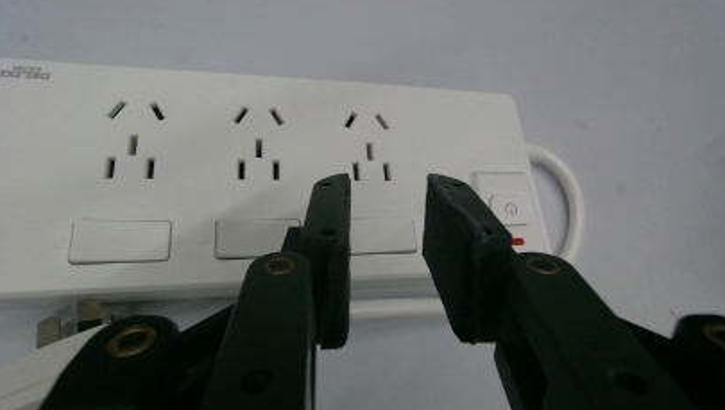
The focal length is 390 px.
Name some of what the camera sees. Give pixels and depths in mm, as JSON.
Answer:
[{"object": "power strip", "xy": [251, 142], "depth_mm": 148}, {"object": "switch", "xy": [505, 205], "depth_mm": 162}]

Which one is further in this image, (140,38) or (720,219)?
(720,219)

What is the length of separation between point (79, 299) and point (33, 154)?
0.052 meters

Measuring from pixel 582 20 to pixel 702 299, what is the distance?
18.4 cm

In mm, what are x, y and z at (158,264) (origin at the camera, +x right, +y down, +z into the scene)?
(-67, 19, 127)

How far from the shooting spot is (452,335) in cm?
16.4

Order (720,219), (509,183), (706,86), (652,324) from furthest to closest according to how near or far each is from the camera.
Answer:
(706,86) > (720,219) > (652,324) > (509,183)

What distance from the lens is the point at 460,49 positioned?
0.220 metres

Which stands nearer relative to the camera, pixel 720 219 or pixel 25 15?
pixel 25 15

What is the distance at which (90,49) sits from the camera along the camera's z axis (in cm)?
17.0

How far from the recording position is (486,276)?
80mm

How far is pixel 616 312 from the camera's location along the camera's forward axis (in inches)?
7.44

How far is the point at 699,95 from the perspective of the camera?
0.261 meters

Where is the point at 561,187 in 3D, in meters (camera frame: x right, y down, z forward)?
(0.105, -0.009, 0.205)

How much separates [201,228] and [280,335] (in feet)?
0.289

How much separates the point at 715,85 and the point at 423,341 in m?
0.283

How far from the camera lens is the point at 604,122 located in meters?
0.230

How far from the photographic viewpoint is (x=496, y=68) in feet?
0.729
